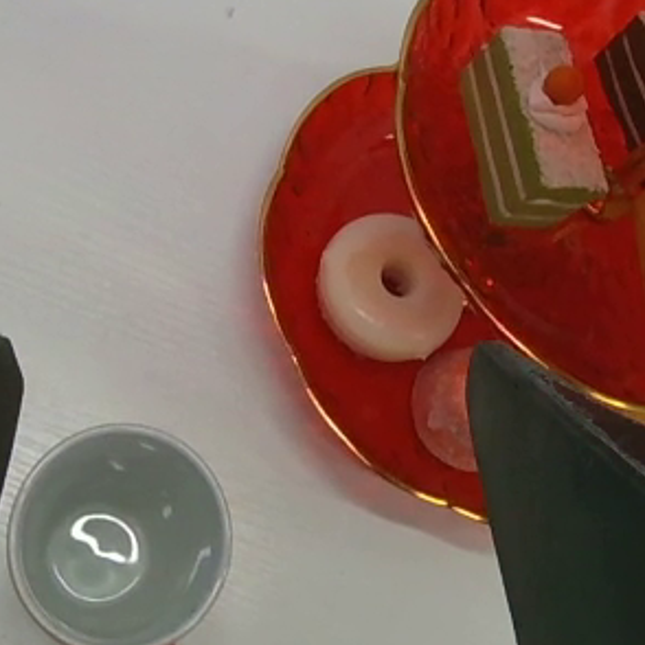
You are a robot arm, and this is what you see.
(1) If you rotated the image a half turn, which side of the pale doughnut at [389, 286] would the green-and-pink cake at [527, 121] be on, left or right?
Solution: Left.
(2) Counting pixel columns from the left edge, does the pink cup at [121, 545] sit in a lower-numbered column than the green-and-pink cake at [527, 121]?
Solution: Yes.
(3) With pixel x growing to the right, is the x of the pink cup at [121, 545] minus the x of the pale doughnut at [389, 286] negative or positive?
Solution: Negative.
(4) With y measured upward from the image's bottom edge, is the y of the pale doughnut at [389, 286] greater than the y of the green-and-pink cake at [527, 121]?
Solution: No.
